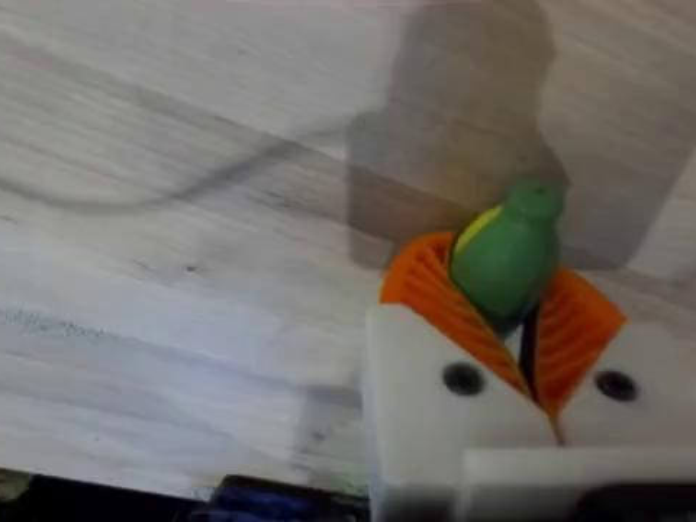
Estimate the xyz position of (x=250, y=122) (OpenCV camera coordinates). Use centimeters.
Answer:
(-3.1, -4.3, 16.6)

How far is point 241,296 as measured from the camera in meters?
0.218

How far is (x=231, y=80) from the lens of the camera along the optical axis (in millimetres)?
158

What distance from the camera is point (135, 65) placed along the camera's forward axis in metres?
0.157

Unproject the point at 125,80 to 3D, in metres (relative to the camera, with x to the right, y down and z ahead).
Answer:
(-0.067, -0.054, 0.160)

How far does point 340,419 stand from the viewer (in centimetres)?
27.5

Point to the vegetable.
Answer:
(509, 260)

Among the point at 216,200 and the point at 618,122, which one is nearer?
the point at 618,122

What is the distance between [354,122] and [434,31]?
3.5 cm

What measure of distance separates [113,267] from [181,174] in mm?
57

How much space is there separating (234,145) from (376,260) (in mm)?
67

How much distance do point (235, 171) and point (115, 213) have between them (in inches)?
2.00

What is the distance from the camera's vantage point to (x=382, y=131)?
0.166 metres

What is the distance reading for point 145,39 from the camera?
151 millimetres

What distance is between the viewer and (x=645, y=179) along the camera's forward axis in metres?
0.172

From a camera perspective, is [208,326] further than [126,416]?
No

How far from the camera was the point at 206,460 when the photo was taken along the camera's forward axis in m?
0.311

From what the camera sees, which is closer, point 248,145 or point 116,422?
point 248,145
